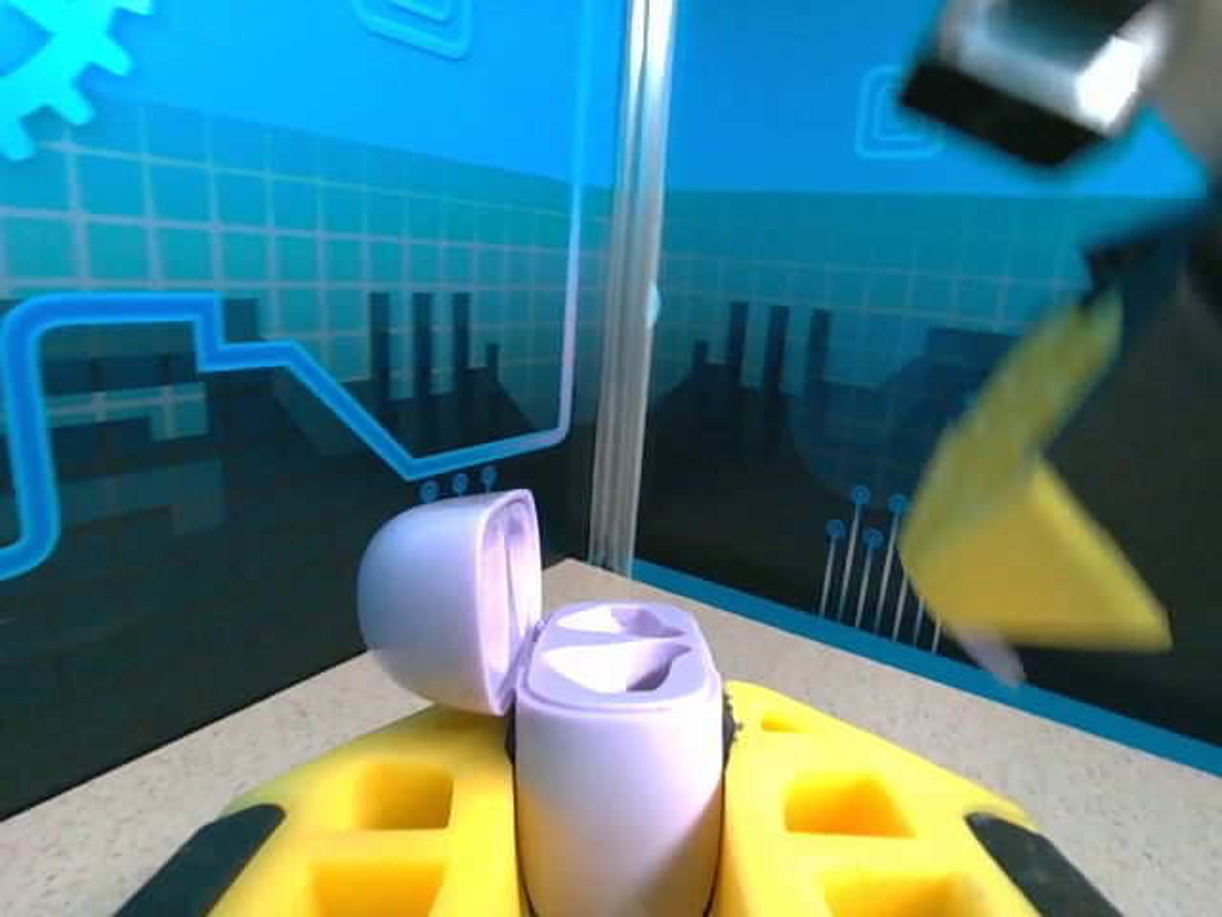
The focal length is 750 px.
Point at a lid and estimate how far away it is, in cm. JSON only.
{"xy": [451, 572], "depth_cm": 7.1}
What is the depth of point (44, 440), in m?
0.408
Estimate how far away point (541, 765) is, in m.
0.067
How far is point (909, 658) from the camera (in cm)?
70.0
